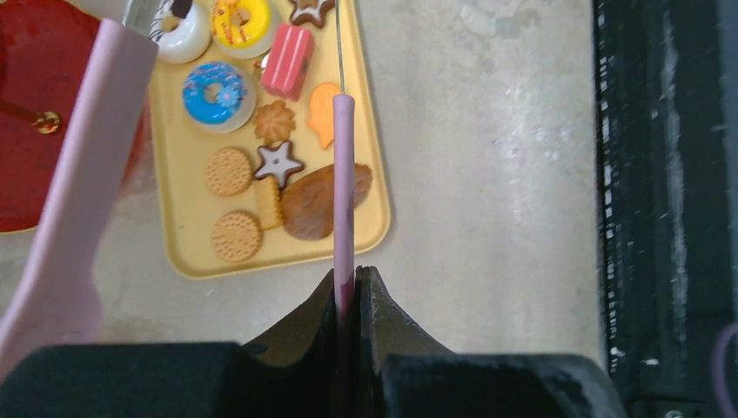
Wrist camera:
**Question:** Quick one: depth of the surface at (203, 295)?
**Answer:** It's about 14.5 inches away.

**Question:** Tell me the distance from the viewpoint to the surface at (609, 331).
**Answer:** That's 13.7 inches.

**Question:** How far is the surface at (573, 326) located from the surface at (609, 331)?
**Answer:** The distance is about 1.3 inches.

**Question:** Estimate depth: the surface at (256, 88).
**Answer:** That's 15.1 inches.

**Question:** is the surface at (299, 86) closer than 20 inches to the camera
**Answer:** yep

